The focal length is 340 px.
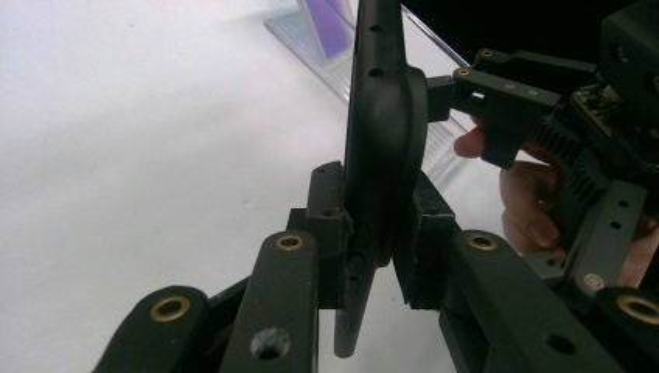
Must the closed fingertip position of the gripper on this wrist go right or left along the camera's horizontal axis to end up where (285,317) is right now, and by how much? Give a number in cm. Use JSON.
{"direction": "left", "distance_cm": 1.7}

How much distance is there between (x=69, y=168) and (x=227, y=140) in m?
0.110

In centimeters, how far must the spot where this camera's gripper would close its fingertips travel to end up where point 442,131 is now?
31.7

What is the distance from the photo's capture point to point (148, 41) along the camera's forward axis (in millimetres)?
303

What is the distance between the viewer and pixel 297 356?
0.152 ft

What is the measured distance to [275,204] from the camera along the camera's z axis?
0.893ft

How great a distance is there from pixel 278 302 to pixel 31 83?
296mm

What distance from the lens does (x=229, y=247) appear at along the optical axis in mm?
241

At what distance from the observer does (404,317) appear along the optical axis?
0.875 feet

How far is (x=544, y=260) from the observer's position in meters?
0.093

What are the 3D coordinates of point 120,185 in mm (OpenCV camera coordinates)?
(-145, -1, 233)

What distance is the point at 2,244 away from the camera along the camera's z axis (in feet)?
0.632

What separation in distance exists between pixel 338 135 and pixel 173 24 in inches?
7.56

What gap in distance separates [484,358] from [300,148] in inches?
10.27

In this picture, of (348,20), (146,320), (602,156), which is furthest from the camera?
(348,20)

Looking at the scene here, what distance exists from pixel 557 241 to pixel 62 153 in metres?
0.306

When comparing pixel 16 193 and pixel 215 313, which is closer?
pixel 215 313

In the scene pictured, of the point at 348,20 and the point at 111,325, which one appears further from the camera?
the point at 348,20

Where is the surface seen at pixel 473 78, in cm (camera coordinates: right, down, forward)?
(7.2, -5.5, 16.9)

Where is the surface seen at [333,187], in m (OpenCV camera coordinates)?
(0.001, 0.000, 0.094)

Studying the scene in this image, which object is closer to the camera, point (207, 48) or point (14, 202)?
point (14, 202)

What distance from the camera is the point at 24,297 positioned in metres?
0.185

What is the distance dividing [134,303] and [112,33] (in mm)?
234

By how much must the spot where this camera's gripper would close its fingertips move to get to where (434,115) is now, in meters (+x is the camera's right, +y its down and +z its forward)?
(0.046, -0.040, 0.067)

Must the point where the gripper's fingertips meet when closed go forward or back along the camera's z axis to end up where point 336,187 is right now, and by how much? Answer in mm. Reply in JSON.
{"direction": "back", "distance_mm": 18}

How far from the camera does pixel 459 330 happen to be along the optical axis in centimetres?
7.1

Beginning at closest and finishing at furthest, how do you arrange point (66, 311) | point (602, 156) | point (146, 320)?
point (146, 320)
point (602, 156)
point (66, 311)
